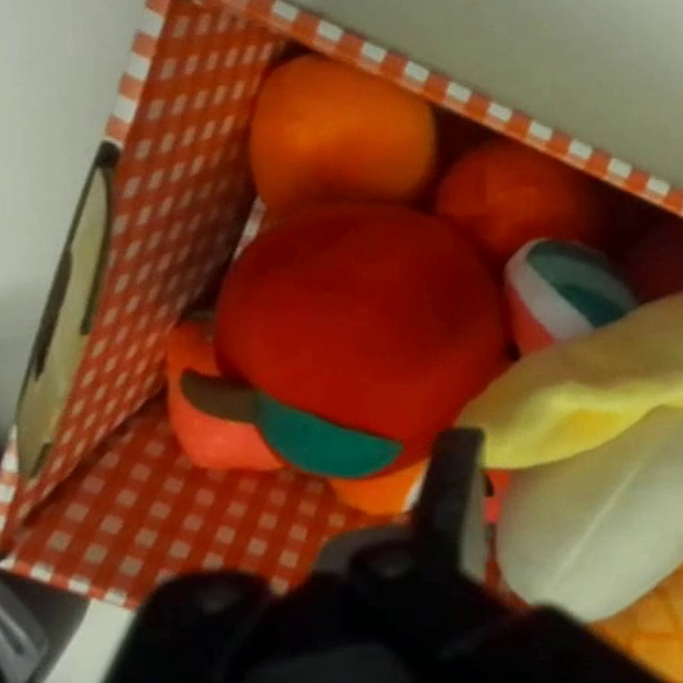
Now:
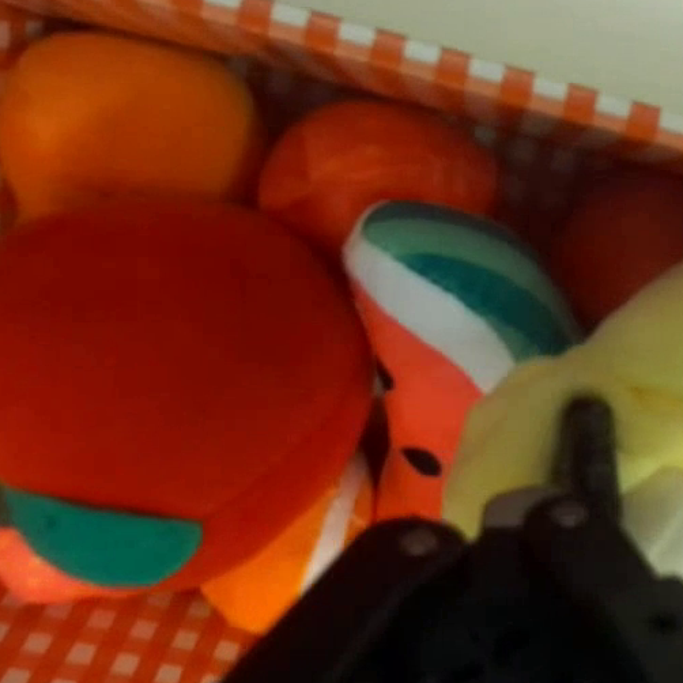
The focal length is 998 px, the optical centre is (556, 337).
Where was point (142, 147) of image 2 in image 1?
[367, 160]
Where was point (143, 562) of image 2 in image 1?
[357, 463]
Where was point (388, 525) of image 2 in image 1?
on the gripper
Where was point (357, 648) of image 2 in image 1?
on the gripper
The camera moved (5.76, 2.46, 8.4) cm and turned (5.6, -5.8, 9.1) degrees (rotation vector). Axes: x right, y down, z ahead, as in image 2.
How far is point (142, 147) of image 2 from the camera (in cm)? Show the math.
Match in image 1: (367, 160)
Lens distortion: small
Corrected for the turn = (367, 160) rotated by (-5.6, 5.8, -9.1) degrees = (454, 284)
Parallax in x = 454 − 142 = 312 px
Pixels from centre = 454 − 556 = -102 px
Depth = (focal length × move right − pixels from centre × move ahead) / parallax = (998 × 5.76 − (-102) × 8.4) / 312 = (5748.48 − (-856.8)) / 312 = 6605.28 / 312 = 21.2 cm
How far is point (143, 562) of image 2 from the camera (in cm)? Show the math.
Match in image 1: (357, 463)
Lens distortion: small
Corrected for the turn = (357, 463) rotated by (-5.6, 5.8, -9.1) degrees = (487, 583)
Parallax in x = 487 − 143 = 344 px
Pixels from centre = 487 − 556 = -69 px
Depth = (focal length × move right − pixels from centre × move ahead) / parallax = (998 × 5.76 − (-69) × 8.4) / 344 = (5748.48 − (-579.6)) / 344 = 6328.08 / 344 = 18.4 cm
